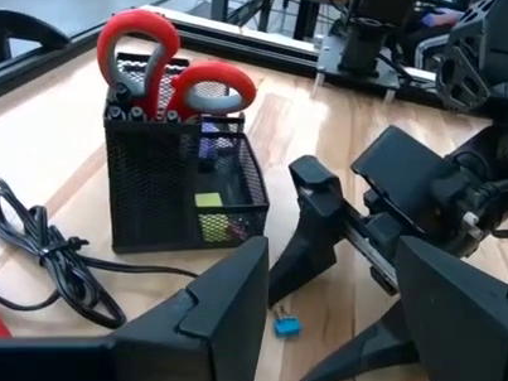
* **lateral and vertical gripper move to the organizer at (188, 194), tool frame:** 8.3 centimeters left, then 3.9 centimeters down
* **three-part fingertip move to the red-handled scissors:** 8.1 centimeters left, then 6.2 centimeters up, then 10.2 centimeters forward
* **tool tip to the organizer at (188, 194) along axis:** 14.8 centimeters
